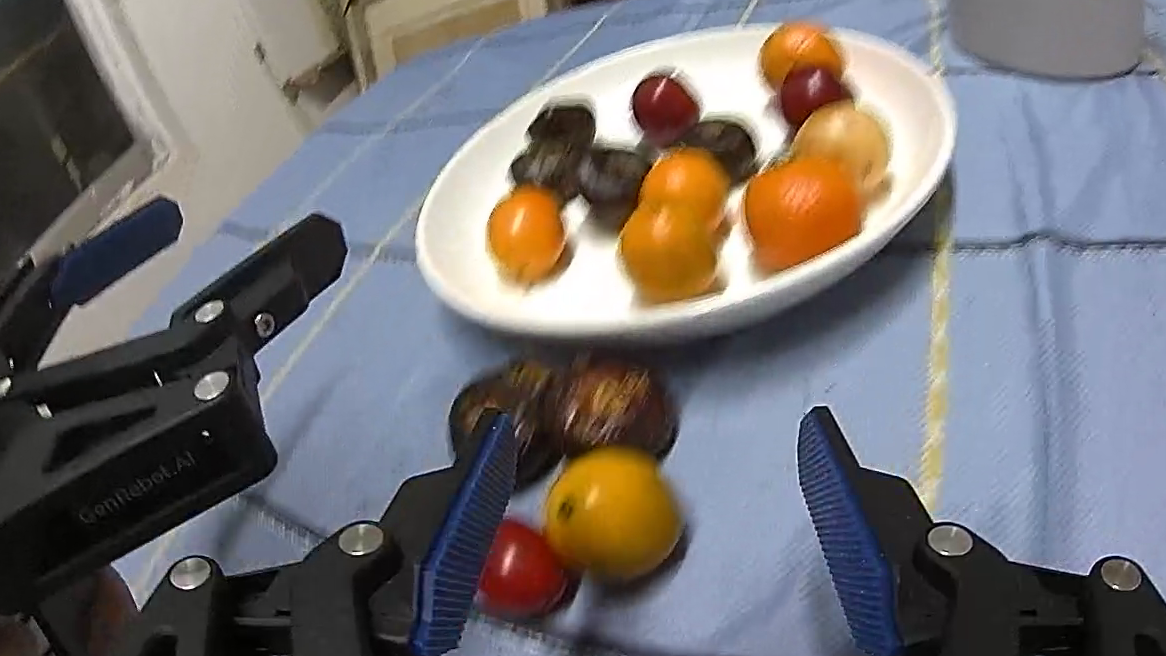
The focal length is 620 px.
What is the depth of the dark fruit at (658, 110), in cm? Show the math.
Real size: about 3.2 cm
Endpoints: (640, 127), (686, 87)
Apparent size = sqrt((686 - 640)^2 + (127 - 87)^2) = 61 px
Distance = focal length * real size / apparent size = 620 * 3.2 / 61 = 32.5 cm
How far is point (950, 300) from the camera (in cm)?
20.6
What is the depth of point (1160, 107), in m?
0.249
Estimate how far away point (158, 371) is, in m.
0.088
